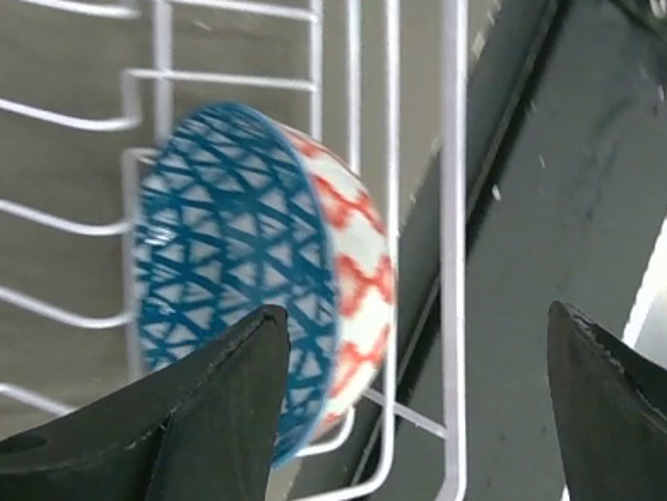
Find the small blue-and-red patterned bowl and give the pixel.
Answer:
(255, 271)

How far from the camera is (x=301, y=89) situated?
0.303 metres

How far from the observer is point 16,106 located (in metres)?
0.264

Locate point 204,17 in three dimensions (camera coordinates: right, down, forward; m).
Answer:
(-0.053, -0.097, 0.284)

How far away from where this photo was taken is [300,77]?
0.302m

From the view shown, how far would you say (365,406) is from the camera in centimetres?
33.9

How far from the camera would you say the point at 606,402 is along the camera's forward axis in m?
0.096

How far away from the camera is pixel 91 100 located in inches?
10.72

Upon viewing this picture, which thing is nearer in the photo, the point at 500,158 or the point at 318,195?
the point at 318,195

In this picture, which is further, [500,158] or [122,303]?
[500,158]

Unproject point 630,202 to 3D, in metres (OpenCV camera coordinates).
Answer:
(0.172, -0.028, 0.370)

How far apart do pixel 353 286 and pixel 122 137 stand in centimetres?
14.2

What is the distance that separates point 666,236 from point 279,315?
0.318 m

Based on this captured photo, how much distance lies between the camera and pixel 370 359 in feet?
0.639

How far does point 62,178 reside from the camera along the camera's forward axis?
0.272m

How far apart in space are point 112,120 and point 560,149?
22.5 cm

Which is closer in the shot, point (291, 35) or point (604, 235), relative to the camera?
point (291, 35)

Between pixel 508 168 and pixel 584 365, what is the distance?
249 mm
